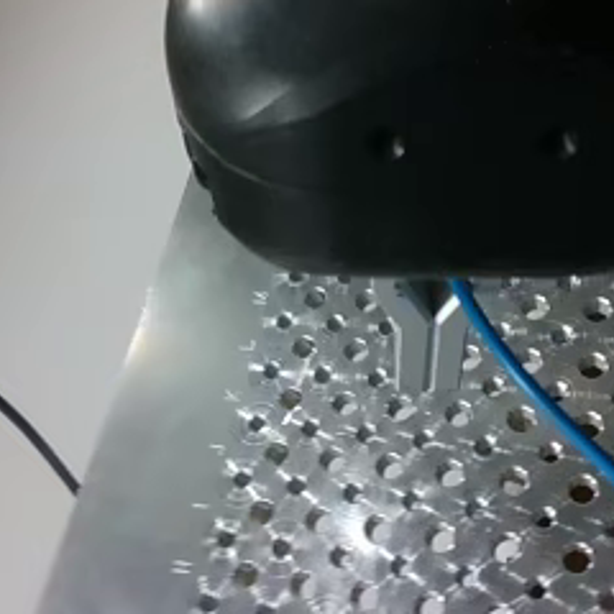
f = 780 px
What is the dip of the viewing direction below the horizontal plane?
55 deg.
